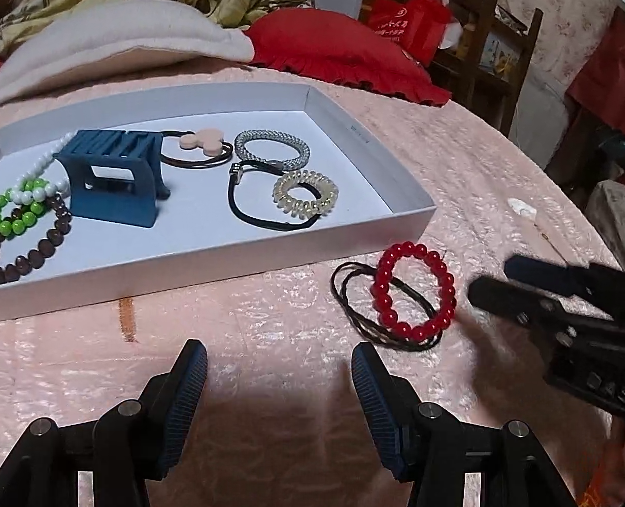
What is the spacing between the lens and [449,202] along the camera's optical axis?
0.261 metres

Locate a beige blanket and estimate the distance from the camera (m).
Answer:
(117,44), 0.285 m

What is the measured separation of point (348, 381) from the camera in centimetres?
13.5

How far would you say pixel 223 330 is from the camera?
138 millimetres

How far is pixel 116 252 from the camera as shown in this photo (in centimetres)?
15.0

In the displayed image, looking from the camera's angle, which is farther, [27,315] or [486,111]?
[486,111]

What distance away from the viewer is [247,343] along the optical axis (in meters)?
0.136

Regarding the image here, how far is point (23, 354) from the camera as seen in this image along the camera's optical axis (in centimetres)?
9.8

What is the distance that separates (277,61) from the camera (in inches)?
17.02

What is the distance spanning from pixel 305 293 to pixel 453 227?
0.145 m

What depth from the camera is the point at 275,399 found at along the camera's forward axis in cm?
12.2

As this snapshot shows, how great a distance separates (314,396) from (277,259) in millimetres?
70

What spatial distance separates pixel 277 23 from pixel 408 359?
56.1cm

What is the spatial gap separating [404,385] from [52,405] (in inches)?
5.57

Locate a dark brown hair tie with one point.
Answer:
(351, 297)

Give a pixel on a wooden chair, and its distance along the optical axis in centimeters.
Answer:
[503, 50], 87.5 centimeters

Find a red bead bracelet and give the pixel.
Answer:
[415,291]

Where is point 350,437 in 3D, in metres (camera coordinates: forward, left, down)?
(0.117, -0.018, 0.076)

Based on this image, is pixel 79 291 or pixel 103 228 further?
pixel 103 228

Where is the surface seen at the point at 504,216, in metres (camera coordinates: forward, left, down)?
(0.278, -0.195, -0.040)

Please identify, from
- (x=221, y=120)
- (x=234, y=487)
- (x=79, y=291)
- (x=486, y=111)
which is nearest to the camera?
(x=234, y=487)

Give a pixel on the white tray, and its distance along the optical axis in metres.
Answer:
(158,272), 0.131 metres
